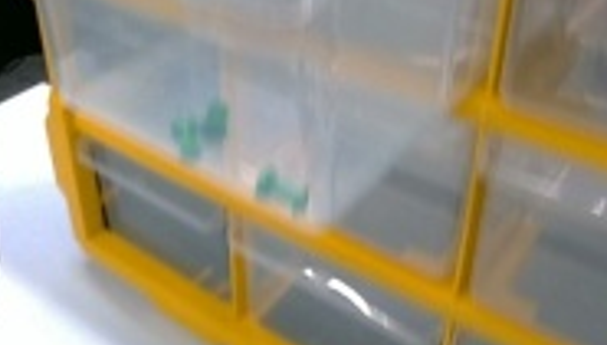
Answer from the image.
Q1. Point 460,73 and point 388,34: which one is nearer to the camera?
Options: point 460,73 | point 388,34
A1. point 388,34

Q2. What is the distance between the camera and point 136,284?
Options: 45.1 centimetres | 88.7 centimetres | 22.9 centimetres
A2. 45.1 centimetres

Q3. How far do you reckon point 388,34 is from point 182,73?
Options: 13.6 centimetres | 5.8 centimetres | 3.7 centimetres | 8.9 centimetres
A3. 5.8 centimetres

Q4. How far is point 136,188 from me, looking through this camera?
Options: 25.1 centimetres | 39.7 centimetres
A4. 39.7 centimetres

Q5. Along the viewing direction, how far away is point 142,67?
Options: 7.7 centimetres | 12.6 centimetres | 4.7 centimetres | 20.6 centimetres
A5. 20.6 centimetres

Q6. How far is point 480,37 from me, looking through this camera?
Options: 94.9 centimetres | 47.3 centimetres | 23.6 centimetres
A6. 23.6 centimetres

